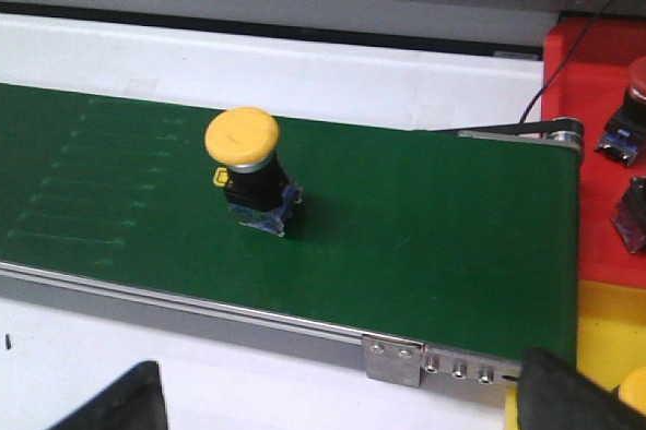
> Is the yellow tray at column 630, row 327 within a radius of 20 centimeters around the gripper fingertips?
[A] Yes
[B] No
[B]
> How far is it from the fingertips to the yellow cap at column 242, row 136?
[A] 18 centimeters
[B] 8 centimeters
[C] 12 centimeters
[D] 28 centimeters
[A]
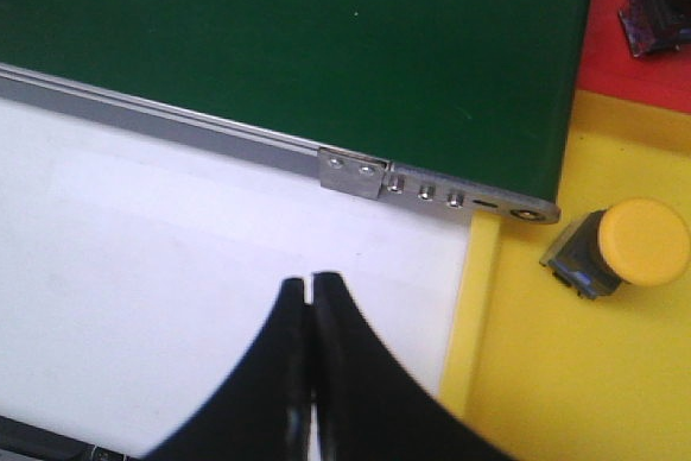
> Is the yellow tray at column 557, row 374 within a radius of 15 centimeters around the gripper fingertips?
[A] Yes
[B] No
[B]
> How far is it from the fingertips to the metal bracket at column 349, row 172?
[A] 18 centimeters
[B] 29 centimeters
[A]
